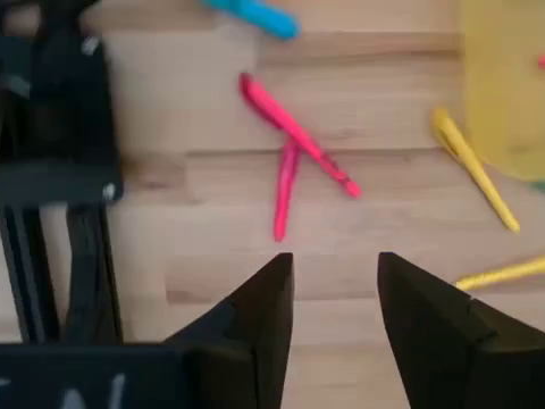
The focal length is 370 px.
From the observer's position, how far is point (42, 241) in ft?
1.071

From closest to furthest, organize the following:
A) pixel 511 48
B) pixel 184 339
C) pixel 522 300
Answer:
1. pixel 184 339
2. pixel 511 48
3. pixel 522 300

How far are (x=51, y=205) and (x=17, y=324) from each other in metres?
0.130

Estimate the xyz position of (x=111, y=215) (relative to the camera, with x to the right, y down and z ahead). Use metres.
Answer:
(-0.136, 0.009, 0.327)

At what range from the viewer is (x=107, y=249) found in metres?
0.327

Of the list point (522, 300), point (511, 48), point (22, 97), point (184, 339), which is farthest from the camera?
point (522, 300)

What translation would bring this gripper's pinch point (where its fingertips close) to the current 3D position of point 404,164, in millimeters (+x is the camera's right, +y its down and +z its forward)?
(95, -55, 203)

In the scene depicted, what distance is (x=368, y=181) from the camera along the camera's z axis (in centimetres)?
31.5

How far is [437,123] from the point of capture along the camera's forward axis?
0.303 m

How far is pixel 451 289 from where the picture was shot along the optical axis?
7.5cm

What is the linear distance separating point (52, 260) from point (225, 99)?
204 mm

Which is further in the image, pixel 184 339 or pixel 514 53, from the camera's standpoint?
pixel 514 53

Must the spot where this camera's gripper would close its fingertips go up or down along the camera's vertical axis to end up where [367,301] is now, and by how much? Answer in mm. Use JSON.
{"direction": "down", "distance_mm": 72}

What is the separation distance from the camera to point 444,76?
0.294 m

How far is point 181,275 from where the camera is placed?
337mm

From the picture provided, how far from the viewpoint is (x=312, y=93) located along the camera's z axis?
30.0cm

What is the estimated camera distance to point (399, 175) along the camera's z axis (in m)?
0.313

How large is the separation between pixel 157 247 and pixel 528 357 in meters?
0.319

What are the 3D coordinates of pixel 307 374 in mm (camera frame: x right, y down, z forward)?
(35, 167, 358)

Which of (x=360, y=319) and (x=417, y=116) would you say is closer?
(x=417, y=116)

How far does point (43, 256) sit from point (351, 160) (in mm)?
272

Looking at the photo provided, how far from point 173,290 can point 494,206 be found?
0.300 metres

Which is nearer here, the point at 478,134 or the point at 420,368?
the point at 420,368

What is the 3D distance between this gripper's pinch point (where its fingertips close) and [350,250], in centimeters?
22.8

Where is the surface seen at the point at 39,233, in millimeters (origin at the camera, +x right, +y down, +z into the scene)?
(-193, 24, 322)

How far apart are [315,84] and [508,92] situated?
6.52 inches

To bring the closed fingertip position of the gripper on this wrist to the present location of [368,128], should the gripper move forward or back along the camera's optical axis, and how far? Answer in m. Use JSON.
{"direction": "forward", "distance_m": 0.198}
